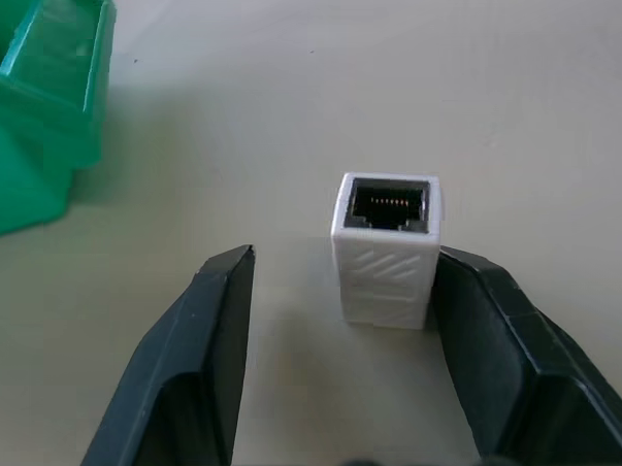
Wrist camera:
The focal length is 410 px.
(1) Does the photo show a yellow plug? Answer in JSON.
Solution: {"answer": false}
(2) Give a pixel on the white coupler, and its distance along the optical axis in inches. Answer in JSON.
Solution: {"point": [388, 250], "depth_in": 3.2}
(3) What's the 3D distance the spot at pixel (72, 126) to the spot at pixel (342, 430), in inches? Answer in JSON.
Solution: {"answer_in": 4.2}
